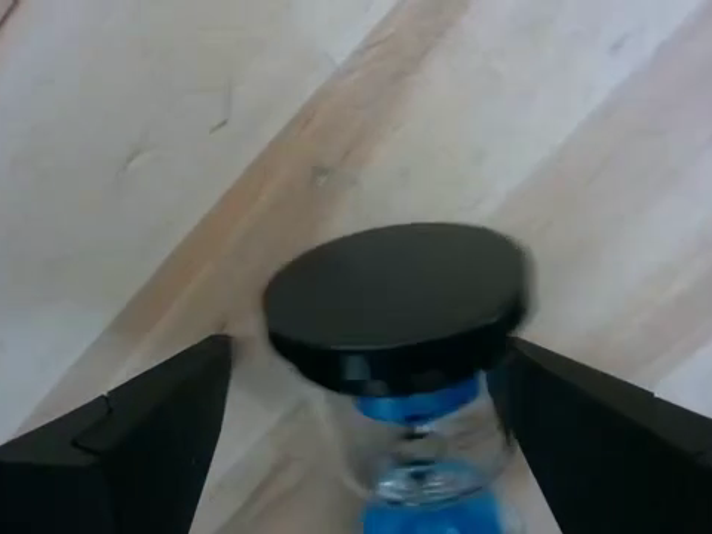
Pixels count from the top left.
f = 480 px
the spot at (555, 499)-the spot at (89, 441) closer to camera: spot at (89, 441)
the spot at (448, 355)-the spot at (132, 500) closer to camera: spot at (132, 500)
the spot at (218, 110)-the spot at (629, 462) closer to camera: spot at (629, 462)
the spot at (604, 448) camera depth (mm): 75
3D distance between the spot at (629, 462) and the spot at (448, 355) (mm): 34
